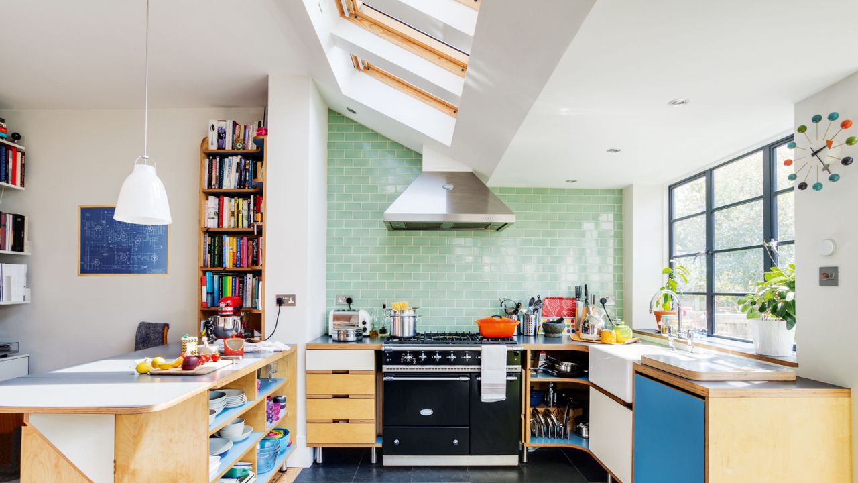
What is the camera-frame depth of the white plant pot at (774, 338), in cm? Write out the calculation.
Opposite edges: (751, 332), (795, 332)
Real size parallel to the image plane ≈ 25.3 cm
Apparent size = 795 − 751 = 44 px
Focal length ≈ 460 px
Distance from the camera = focal length × real size / apparent size = 460 × 25.3 / 44 = 264.5 cm
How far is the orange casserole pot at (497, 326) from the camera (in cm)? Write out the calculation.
Opposite edges: (475, 321), (519, 321)
Real size parallel to the image plane ≈ 38.0 cm
Apparent size = 519 − 475 = 44 px
Distance from the camera = focal length × real size / apparent size = 460 × 38.0 / 44 = 397.3 cm
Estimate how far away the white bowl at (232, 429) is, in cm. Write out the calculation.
Opposite edges: (218, 434), (243, 420)
Real size parallel to the image plane ≈ 16.8 cm
Apparent size = √((243 − 218)² + (434 − 420)²) = 29 px
Distance from the camera = focal length × real size / apparent size = 460 × 16.8 / 29 = 266.5 cm
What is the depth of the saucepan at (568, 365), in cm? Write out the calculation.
Opposite edges: (547, 364), (585, 373)
Real size parallel to the image plane ≈ 32.4 cm
Apparent size = √((585 − 547)² + (373 − 364)²) = 39 px
Distance from the camera = focal length × real size / apparent size = 460 × 32.4 / 39 = 382.2 cm
